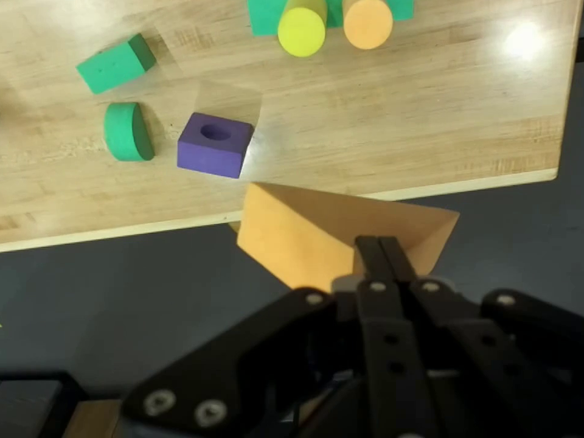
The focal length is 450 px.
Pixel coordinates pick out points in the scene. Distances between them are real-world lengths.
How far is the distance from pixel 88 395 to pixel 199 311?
4.388ft

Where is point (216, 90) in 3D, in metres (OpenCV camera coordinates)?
(-0.092, -0.158, 0.551)

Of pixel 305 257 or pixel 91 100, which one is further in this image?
pixel 91 100

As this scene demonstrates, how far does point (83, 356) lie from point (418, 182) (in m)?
2.74

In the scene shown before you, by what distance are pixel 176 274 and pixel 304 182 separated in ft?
5.56

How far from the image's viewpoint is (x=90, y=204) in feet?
2.25

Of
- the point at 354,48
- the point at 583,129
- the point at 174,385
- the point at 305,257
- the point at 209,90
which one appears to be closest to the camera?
the point at 174,385

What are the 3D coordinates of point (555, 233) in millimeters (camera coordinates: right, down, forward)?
(1108, 63, 1857)

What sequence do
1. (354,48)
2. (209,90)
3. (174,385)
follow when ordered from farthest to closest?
(209,90)
(354,48)
(174,385)

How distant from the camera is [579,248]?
6.230ft

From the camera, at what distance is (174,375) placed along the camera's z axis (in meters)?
0.09

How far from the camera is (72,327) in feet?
8.40

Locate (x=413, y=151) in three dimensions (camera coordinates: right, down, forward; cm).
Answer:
(15.8, -8.9, 57.9)

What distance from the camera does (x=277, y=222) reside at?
0.21 metres

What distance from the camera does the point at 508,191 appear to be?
1731 millimetres

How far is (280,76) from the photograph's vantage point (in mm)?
533

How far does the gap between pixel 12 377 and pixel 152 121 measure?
123.81 inches

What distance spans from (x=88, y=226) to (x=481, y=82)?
0.60m

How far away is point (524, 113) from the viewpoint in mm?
535

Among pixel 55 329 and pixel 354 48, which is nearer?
pixel 354 48

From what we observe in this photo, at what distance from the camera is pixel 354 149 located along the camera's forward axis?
585 millimetres

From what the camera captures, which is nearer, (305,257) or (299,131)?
(305,257)

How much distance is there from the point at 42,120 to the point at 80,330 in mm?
2290
